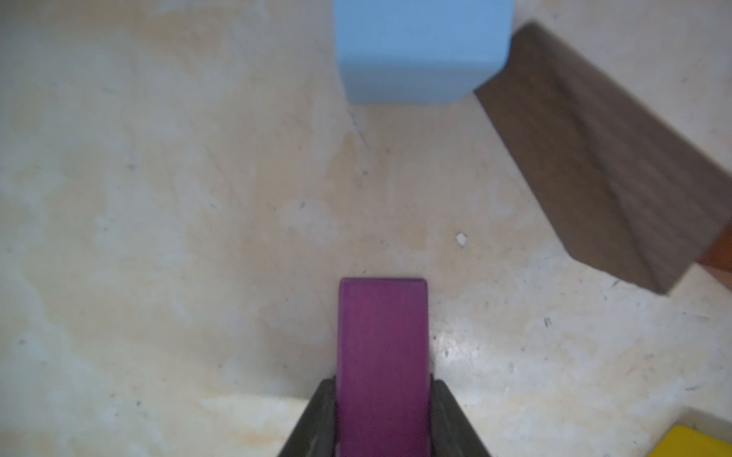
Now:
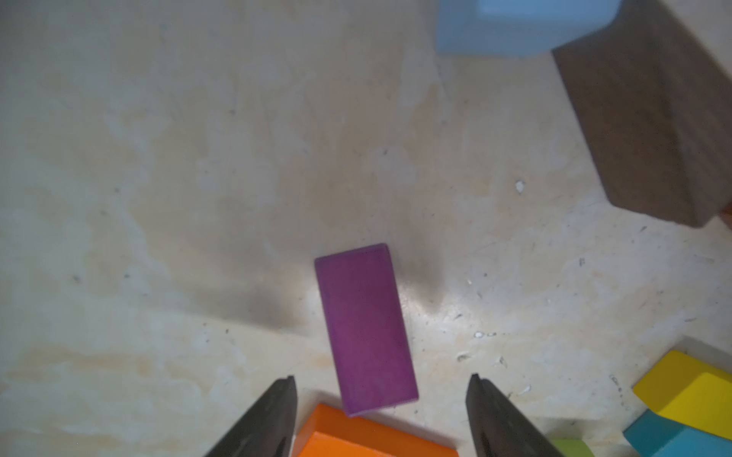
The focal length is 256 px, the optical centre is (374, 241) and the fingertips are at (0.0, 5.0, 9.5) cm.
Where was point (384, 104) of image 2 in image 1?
[296, 155]
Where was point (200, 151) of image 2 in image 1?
[98, 208]
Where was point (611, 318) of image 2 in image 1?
[594, 387]
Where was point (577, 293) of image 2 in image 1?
[548, 358]
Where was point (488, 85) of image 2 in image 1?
[411, 132]
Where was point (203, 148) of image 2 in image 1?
[100, 205]
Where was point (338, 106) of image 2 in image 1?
[245, 158]
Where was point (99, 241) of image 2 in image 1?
out of view
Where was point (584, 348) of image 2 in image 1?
[567, 422]
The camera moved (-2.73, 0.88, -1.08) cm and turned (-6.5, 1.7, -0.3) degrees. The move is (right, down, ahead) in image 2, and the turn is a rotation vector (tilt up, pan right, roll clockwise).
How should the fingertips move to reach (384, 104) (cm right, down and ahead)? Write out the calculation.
In image 1: (296, 155)
Lens distortion: small
With the camera's turn undone = (296, 155) rotated by (6.5, -1.7, 0.3) degrees = (284, 120)
Disparity in x = 284 - 384 = -100 px
Pixels from centre = 284 - 374 = -90 px
Depth = (focal length * move right - pixels from centre * move ahead) / disparity = (256 * (-2.73) - (-90) * (-1.08)) / (-100) = (-698.88 - 97.2) / (-100) = -796.08 / (-100) = 8.0 cm
Right of the camera ~ 0.3 cm
Down from the camera ~ -4.0 cm
From the fingertips = (right, down, depth) - fingertips = (0.3, -4.0, 8.0) - (0.0, 5.0, 9.5) = (0.3, -9.0, -1.5) cm
Is that point where the fingertips would close? no
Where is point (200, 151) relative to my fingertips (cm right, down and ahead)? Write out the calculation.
In image 1: (98, 208)
Lens distortion: small
With the camera's turn undone = (98, 208) rotated by (6.5, -1.7, 0.3) degrees = (75, 175)
Disparity in x = 75 - 200 = -125 px
Pixels from centre = 75 - 374 = -299 px
Depth = (focal length * move right - pixels from centre * move ahead) / disparity = (256 * (-2.73) - (-299) * (-1.08)) / (-125) = (-698.88 - 322.92) / (-125) = -1021.8 / (-125) = 8.2 cm
Right of the camera ~ -5.6 cm
Down from the camera ~ -2.7 cm
From the fingertips = (right, down, depth) - fingertips = (-5.6, -2.7, 8.2) - (0.0, 5.0, 9.5) = (-5.6, -7.7, -1.3) cm
Is that point where the fingertips would close? no
